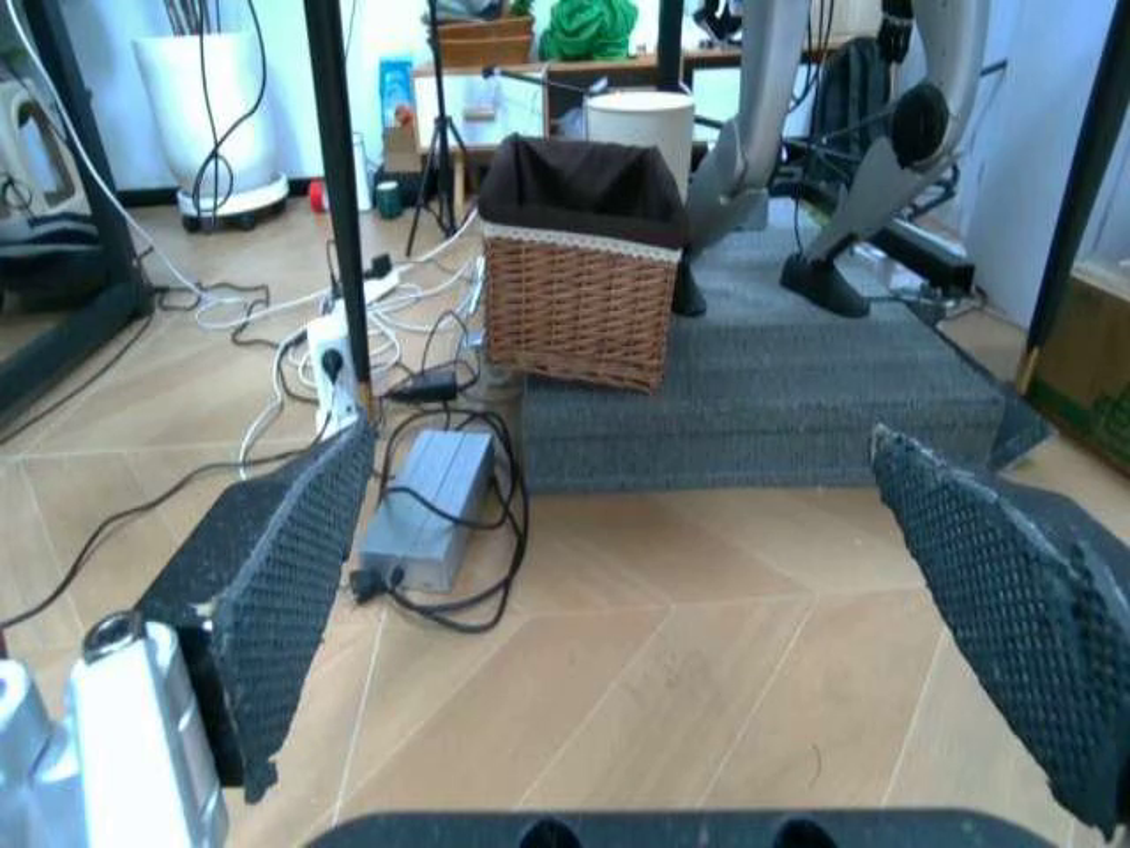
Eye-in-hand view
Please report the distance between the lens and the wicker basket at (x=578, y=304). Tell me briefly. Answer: The estimated depth of the wicker basket at (x=578, y=304) from the camera is 89.6 cm.
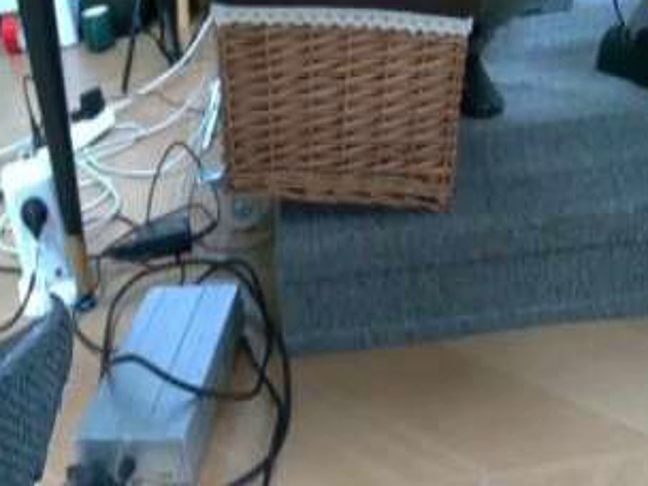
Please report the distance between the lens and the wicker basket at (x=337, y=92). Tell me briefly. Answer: The estimated depth of the wicker basket at (x=337, y=92) from the camera is 83.2 cm.
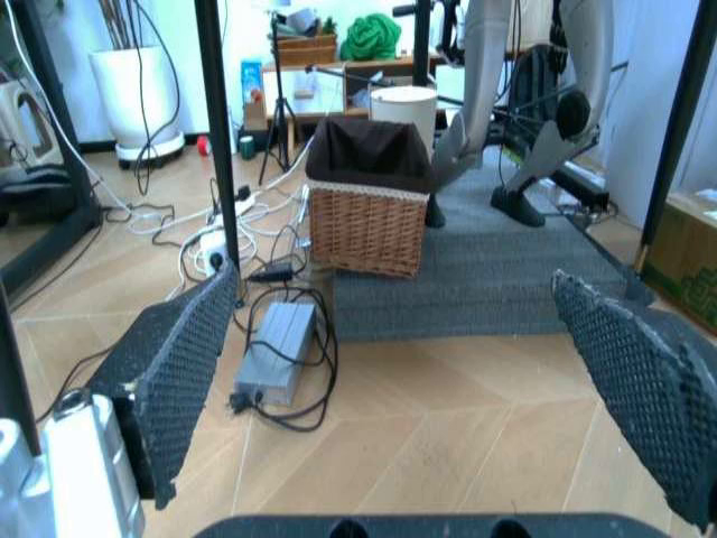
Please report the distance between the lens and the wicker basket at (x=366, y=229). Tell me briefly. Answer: The estimated depth of the wicker basket at (x=366, y=229) from the camera is 93.5 cm.
